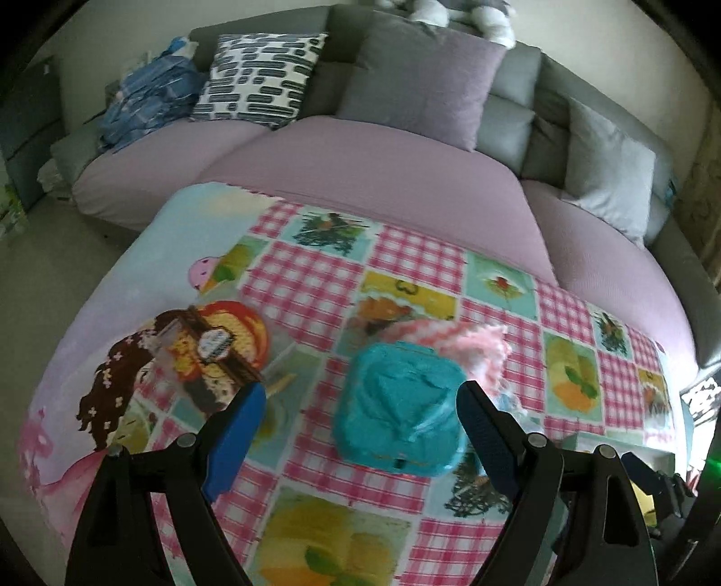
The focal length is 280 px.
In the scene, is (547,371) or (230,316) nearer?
(230,316)

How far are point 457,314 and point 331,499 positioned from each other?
0.237m

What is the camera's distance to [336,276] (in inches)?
12.61

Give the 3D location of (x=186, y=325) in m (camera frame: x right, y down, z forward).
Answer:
(-0.142, 0.012, 0.195)

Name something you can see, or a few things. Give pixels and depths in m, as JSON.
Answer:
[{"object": "teal cube", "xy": [399, 405], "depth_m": 0.153}, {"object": "sofa", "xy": [405, 157], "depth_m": 0.549}]

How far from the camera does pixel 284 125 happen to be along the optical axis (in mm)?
726

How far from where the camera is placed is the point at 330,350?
0.268 meters

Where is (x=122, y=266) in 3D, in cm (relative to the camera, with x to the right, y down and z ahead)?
(-34.3, -6.4, 28.9)

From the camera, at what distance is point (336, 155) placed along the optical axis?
0.528m

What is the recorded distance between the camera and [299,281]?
0.310 metres

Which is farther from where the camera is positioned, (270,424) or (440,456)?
(270,424)

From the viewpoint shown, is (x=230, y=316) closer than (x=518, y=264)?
Yes

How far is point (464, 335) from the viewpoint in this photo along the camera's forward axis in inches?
8.97

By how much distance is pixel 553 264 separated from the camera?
0.470m

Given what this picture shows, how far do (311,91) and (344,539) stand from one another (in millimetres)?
1095

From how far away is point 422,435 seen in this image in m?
0.146

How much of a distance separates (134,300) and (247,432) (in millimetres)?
300

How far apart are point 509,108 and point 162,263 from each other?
102.2cm
